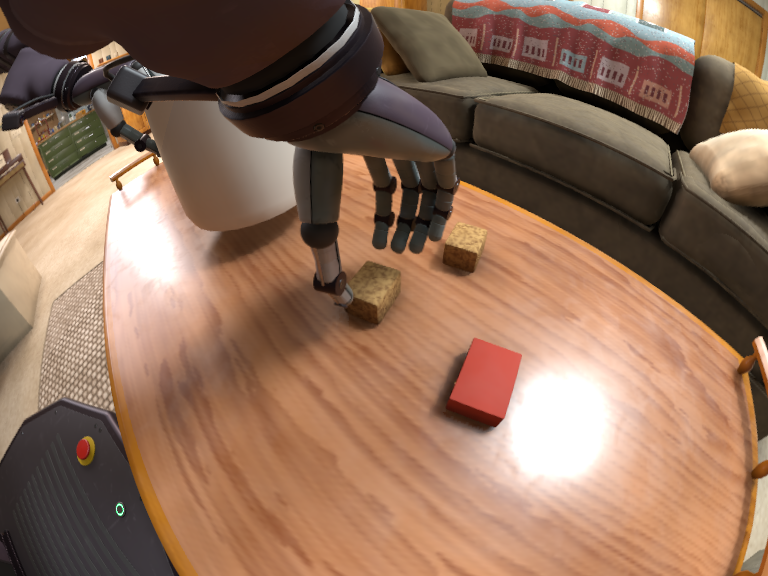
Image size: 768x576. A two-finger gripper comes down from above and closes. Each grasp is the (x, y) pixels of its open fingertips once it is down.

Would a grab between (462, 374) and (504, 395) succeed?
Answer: No

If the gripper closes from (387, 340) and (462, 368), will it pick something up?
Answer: No

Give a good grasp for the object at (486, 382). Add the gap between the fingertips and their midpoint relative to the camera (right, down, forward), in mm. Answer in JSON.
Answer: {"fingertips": [[444, 370], [521, 398]], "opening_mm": 62, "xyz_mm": [73, 71, 205]}

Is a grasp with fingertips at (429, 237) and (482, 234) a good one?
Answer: No

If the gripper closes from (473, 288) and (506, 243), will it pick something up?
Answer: No

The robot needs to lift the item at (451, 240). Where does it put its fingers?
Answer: [[439, 244], [490, 261]]

